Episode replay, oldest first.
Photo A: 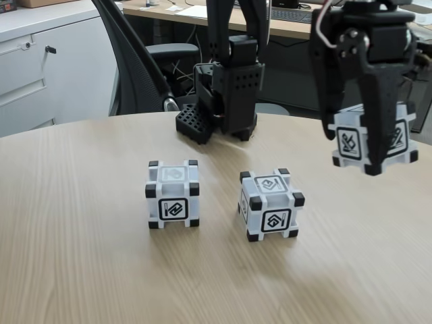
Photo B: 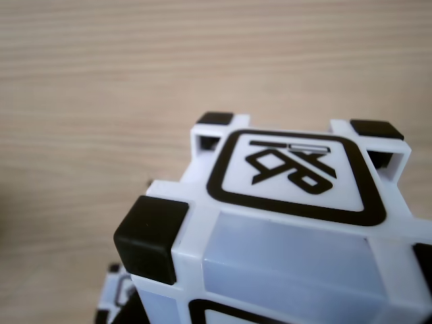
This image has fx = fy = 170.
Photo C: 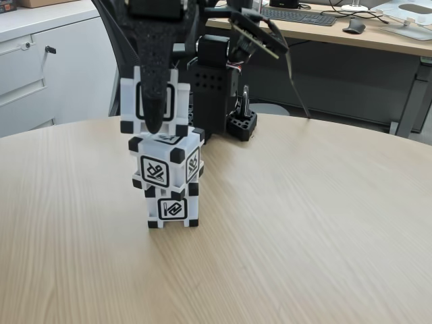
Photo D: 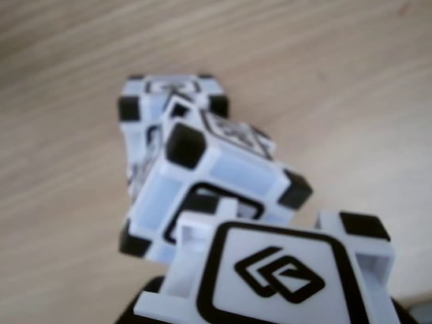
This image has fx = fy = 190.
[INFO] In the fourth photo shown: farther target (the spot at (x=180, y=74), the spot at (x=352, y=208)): the spot at (x=352, y=208)
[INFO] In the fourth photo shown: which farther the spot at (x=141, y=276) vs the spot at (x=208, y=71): the spot at (x=141, y=276)
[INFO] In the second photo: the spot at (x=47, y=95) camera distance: 4.9 inches
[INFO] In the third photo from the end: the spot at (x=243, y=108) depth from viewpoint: 5.3 inches
